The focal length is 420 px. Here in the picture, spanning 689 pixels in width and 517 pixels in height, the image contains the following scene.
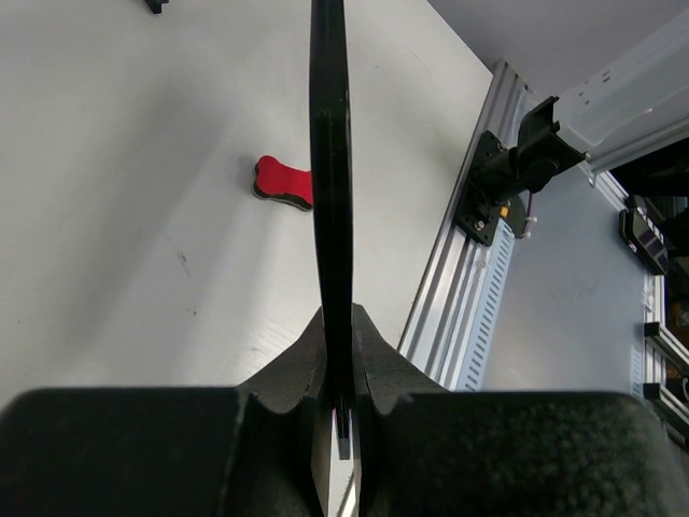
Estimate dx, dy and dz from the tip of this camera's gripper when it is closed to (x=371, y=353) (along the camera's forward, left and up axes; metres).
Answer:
(-0.052, -0.007, -0.003)

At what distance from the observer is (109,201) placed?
13.29 inches

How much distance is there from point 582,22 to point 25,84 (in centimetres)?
77.4

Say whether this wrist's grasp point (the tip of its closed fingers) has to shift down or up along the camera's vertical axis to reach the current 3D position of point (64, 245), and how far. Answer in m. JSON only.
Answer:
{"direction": "up", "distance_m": 0.032}

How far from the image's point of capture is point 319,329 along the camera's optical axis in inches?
4.54

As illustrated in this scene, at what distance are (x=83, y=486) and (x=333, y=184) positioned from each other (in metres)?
0.06

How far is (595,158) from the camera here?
2.736 ft

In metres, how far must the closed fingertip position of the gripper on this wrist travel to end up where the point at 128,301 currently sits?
0.24

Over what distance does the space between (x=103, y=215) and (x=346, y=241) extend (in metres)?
0.32

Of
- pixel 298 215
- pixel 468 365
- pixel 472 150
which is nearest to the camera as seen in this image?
pixel 298 215

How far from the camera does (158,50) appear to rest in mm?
398

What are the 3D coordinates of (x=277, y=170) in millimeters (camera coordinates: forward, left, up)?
(414, 68, 92)

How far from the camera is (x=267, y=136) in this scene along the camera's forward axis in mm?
442

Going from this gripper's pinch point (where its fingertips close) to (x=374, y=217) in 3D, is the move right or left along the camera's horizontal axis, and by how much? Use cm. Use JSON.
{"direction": "right", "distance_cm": 3.4}

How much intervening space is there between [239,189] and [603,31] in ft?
2.19

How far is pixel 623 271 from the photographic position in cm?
81.7

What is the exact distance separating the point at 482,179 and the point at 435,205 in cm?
9.4

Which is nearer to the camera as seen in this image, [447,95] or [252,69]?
[252,69]

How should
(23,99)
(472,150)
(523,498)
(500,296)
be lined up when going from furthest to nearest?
1. (472,150)
2. (500,296)
3. (23,99)
4. (523,498)

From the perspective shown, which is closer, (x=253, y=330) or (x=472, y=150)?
(x=253, y=330)

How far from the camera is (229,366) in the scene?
0.36m

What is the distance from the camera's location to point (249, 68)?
1.480 ft

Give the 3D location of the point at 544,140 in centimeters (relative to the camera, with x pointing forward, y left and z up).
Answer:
(50.2, -23.6, 14.9)

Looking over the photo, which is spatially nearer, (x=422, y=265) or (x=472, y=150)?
(x=422, y=265)

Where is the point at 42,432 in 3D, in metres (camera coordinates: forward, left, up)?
(0.032, 0.023, -0.013)

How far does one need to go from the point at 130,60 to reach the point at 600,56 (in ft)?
2.40

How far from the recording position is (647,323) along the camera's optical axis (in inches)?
31.57
